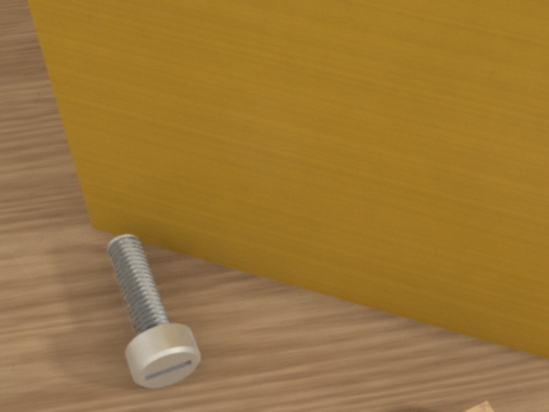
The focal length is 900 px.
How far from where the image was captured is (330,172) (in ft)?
1.17

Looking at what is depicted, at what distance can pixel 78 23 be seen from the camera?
337mm

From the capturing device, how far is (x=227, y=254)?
43.0 cm

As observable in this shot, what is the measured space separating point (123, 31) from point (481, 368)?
21.5 centimetres

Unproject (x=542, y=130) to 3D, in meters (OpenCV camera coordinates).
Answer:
(0.090, -0.025, 0.302)

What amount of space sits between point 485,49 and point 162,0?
0.11 meters

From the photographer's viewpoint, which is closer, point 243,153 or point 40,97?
point 243,153

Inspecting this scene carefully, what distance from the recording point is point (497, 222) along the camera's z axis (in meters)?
0.35

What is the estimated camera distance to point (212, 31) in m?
0.32

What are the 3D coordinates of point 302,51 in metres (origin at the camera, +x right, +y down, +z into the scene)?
(0.010, -0.053, 0.310)

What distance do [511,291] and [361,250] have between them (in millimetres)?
65

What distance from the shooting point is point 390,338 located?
1.363 feet

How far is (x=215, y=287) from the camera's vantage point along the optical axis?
432 mm

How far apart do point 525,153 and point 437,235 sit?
0.06 metres

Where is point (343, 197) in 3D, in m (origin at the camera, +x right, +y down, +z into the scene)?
(0.028, -0.003, 0.366)

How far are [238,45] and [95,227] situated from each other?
168 millimetres

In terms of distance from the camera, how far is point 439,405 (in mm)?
395

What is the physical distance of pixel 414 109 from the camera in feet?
1.03

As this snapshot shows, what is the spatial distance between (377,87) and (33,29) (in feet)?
0.98
